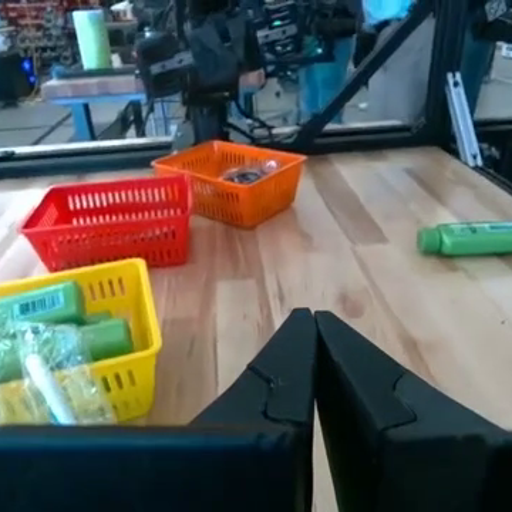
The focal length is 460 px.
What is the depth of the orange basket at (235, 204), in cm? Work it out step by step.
Physical size ≈ 17.0 cm
Opposite edges: (155, 170), (294, 195)
Size in the image = sqrt((294 - 155)^2 + (195 - 170)^2) = 141 px
Distance = focal length * physical size / size in the image = 460 * 17.0 / 141 = 55.5 cm
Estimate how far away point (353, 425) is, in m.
0.07
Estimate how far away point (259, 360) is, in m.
0.08
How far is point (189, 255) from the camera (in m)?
0.48
